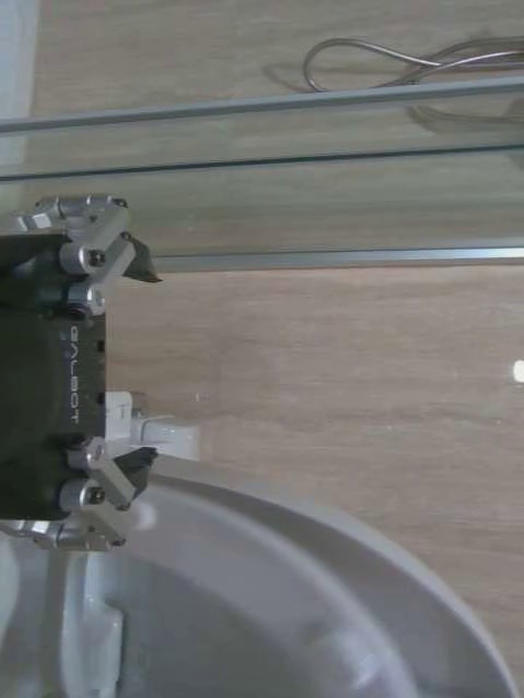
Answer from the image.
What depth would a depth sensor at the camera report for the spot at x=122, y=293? Roughly 93.1 cm
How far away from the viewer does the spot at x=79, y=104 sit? Roughly 95.5 cm
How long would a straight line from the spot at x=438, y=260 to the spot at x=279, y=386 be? Roughly 40.2 cm
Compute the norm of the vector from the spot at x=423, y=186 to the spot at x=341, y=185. Roughly 14.2 cm
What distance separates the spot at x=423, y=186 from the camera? Roughly 81.3 cm
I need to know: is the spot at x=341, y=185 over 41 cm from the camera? Yep
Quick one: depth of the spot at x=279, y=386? Roughly 86.2 cm
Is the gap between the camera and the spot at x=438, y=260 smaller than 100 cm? Yep
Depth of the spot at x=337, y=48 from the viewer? Roughly 90.9 cm
